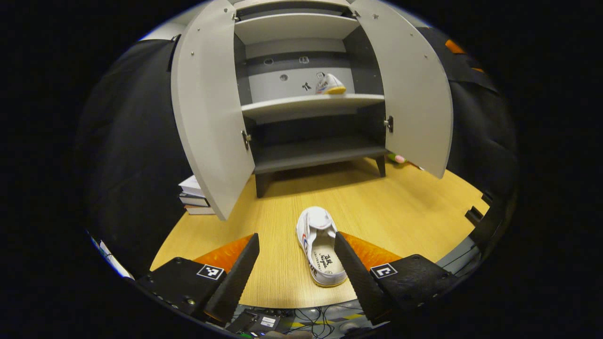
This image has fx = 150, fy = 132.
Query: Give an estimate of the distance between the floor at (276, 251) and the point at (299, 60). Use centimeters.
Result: 73.8
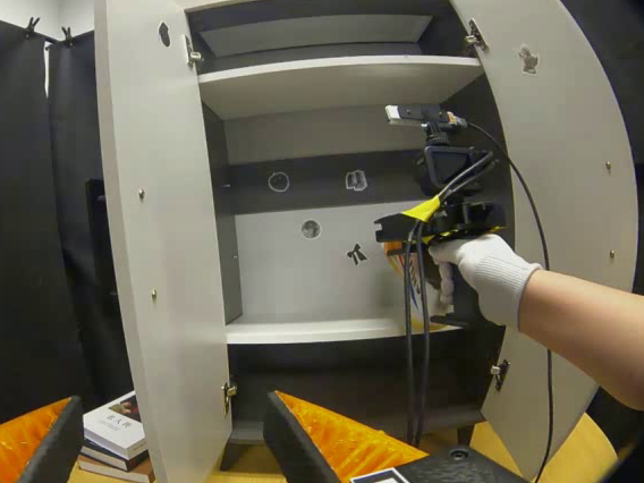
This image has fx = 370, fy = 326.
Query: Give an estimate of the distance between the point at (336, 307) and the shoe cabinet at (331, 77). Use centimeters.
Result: 46.8
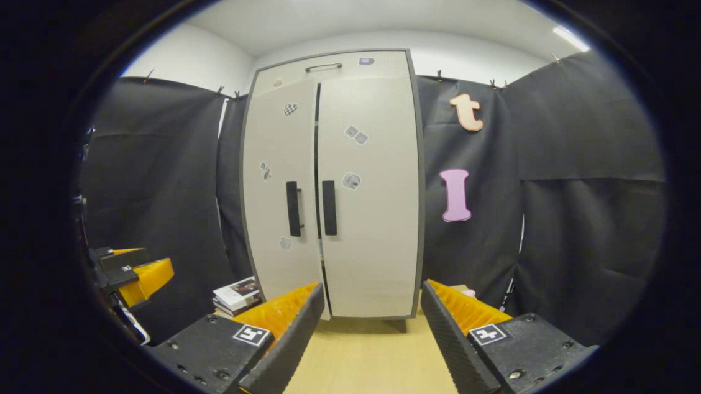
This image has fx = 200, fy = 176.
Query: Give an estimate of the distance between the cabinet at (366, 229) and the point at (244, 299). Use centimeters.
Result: 57.5
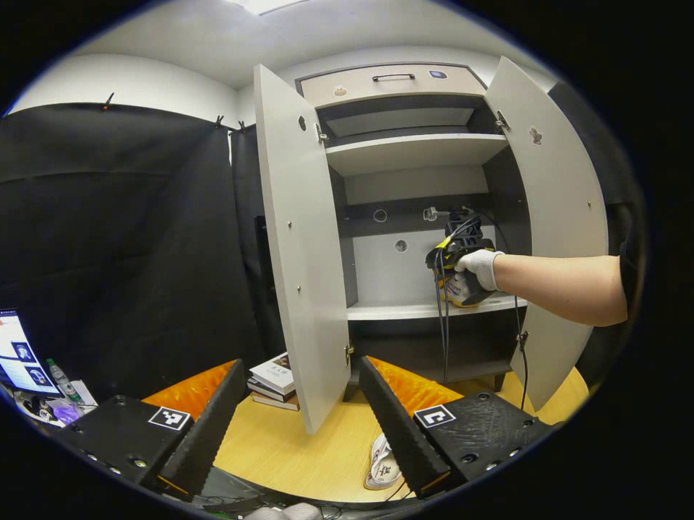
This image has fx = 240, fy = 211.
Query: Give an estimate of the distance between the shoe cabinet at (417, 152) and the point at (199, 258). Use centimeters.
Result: 84.9
